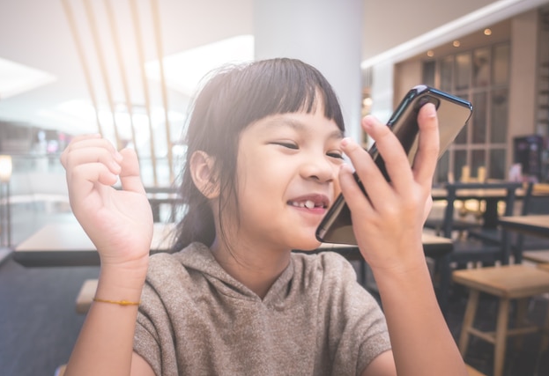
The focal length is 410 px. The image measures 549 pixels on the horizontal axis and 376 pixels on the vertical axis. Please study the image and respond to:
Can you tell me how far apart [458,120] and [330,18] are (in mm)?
1728

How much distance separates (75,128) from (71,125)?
21.3 inches

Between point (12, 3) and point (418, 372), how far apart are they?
5.27m

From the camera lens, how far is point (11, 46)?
619cm

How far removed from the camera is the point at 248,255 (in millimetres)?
711

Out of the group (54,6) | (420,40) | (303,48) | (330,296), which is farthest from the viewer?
(420,40)

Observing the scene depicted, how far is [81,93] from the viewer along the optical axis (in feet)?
38.2

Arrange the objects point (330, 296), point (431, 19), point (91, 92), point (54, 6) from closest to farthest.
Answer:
point (330, 296) < point (91, 92) < point (54, 6) < point (431, 19)

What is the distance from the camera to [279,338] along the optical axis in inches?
27.4

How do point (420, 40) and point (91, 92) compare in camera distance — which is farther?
point (420, 40)

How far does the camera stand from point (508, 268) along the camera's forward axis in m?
2.21

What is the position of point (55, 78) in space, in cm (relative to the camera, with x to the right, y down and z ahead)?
(-496, -248, 936)

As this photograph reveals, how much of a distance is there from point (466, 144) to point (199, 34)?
514cm

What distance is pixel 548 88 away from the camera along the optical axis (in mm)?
5954

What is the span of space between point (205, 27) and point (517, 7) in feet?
13.7

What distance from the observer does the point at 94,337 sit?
0.49m

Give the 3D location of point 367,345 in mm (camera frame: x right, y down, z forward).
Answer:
(154, 263, 689)

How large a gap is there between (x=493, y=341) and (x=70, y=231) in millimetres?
1971

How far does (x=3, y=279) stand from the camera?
3747mm

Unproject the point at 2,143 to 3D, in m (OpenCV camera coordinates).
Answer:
(-7.89, -1.28, 11.94)

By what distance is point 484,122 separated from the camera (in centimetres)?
725

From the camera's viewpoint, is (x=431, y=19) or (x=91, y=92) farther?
(x=431, y=19)

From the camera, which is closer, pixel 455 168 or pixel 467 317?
pixel 467 317
